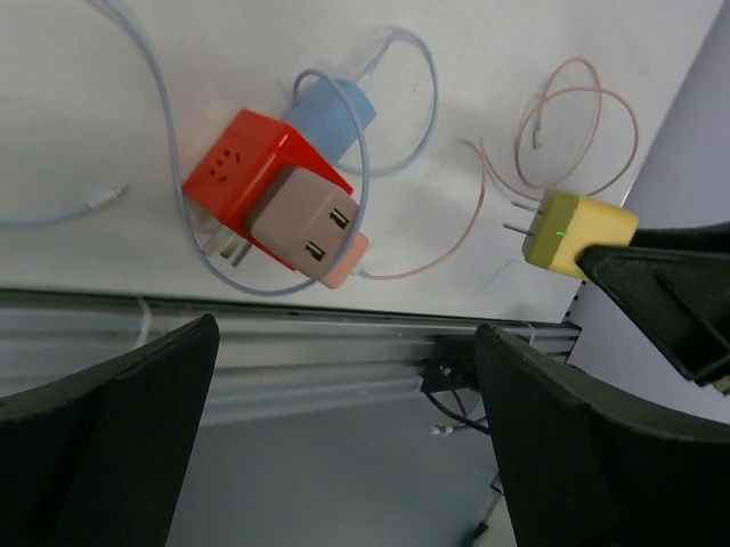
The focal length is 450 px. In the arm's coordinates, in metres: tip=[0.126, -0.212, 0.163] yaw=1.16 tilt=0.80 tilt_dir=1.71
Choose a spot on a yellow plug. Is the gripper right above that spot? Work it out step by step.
Yellow plug: pixel (572, 222)
Where the gripper would land: (175, 206)
Offset right in the picture ≈ 0.140 m
Offset up in the picture ≈ 0.004 m
Picture right, in the arm's axes = (cos(yaw), sin(yaw)) = (cos(1.16), sin(1.16)) = (0.399, 0.917)
Picture up, in the arm's axes = (-sin(yaw), cos(yaw)) = (-0.917, 0.399)
Move = offset right × picture right + offset up × picture up = 0.140 × (0.399, 0.917) + 0.004 × (-0.917, 0.399) = (0.052, 0.130) m
Target = tip + move = (0.126, -0.212) + (0.052, 0.130) = (0.178, -0.082) m
Length of the move = √(0.052² + 0.130²) = 0.140 m
Lined up (within 0.02 m)? 0.140 ≥ 0.02, so no
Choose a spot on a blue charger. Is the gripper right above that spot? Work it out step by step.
Blue charger: pixel (321, 116)
Where the gripper would land: (175, 206)
Offset right in the picture ≈ 0.070 m
Offset up in the picture ≈ 0.048 m
Picture right, in the arm's axes = (cos(yaw), sin(yaw)) = (cos(1.16), sin(1.16)) = (0.399, 0.917)
Picture up, in the arm's axes = (-sin(yaw), cos(yaw)) = (-0.917, 0.399)
Move = offset right × picture right + offset up × picture up = 0.070 × (0.399, 0.917) + 0.048 × (-0.917, 0.399) = (-0.016, 0.083) m
Target = tip + move = (0.126, -0.212) + (-0.016, 0.083) = (0.110, -0.129) m
Length of the move = √((-0.016)² + 0.083²) = 0.085 m
Lined up (within 0.02 m)? 0.085 ≥ 0.02, so no
